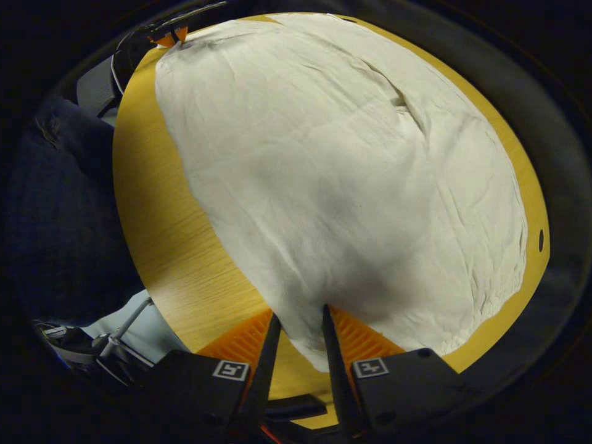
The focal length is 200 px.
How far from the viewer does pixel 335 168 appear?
5.71 inches

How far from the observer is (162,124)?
0.146m

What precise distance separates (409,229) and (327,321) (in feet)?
0.330

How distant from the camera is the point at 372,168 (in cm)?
14.4

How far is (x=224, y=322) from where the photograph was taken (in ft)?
0.443

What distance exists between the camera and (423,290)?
0.135m

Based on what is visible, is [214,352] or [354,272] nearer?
[214,352]

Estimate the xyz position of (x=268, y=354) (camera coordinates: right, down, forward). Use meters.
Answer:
(-0.015, 0.080, 0.083)

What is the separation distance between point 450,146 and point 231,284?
0.267 m

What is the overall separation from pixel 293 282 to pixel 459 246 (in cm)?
15.9

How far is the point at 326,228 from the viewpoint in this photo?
14.1 centimetres

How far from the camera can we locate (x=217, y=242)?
14.1 centimetres

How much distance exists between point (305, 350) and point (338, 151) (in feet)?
0.614

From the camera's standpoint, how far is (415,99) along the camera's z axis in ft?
0.520

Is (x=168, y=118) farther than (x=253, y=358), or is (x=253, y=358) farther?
(x=168, y=118)

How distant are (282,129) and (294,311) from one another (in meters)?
0.162

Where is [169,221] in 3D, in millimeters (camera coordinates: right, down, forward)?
(-105, -1, 141)

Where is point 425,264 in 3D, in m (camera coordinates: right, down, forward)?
(0.110, 0.040, 0.138)

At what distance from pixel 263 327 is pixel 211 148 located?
158 mm

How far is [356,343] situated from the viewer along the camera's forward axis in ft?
0.267

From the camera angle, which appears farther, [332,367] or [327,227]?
[327,227]
